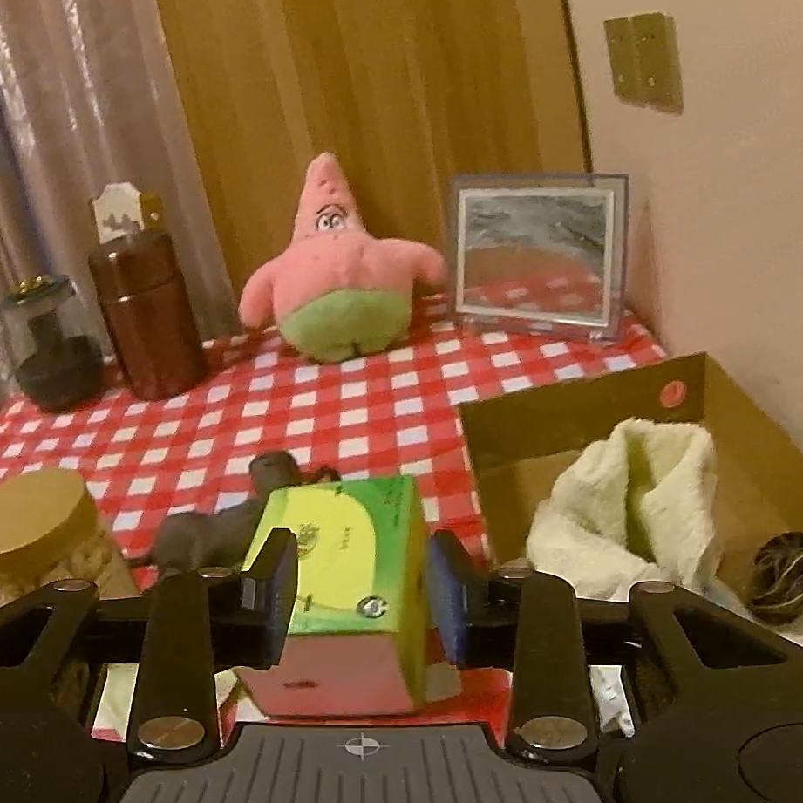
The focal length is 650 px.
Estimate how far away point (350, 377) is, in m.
0.723
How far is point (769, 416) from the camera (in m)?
0.388
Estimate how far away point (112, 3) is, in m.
1.437
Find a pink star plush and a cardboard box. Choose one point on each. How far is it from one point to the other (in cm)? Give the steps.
Pink star plush: pixel (342, 275), depth ≈ 71.5 cm
Cardboard box: pixel (573, 414), depth ≈ 50.2 cm
Offset in the image plane ≈ 24.0 cm
Depth offset = 71.5 − 50.2 = 21.3 cm
Straight-line distance = √(offset in the image plane² + depth offset²) = √(24.0² + 21.3²) = 32.1 cm
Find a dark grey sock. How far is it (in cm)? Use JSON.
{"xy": [207, 536], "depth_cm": 48.8}
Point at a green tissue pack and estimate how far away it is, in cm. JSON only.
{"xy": [355, 554], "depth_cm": 34.8}
